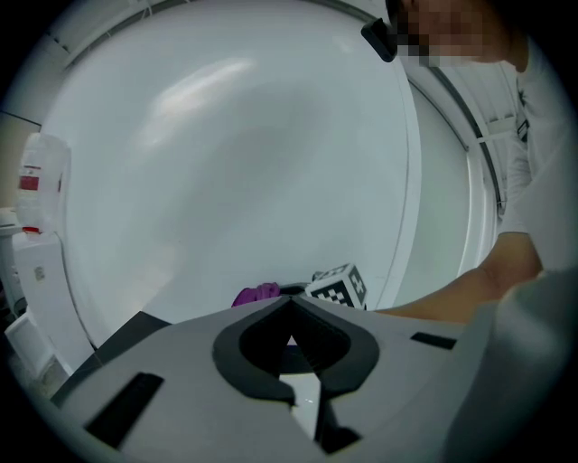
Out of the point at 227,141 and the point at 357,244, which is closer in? point at 227,141
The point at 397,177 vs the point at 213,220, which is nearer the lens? point at 213,220
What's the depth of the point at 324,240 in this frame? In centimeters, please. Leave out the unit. 35.6
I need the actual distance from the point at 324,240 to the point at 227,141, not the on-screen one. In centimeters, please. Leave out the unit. 35.5
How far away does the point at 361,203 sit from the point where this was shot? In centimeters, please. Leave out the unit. 36.7
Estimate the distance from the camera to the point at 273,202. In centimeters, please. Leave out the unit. 31.8
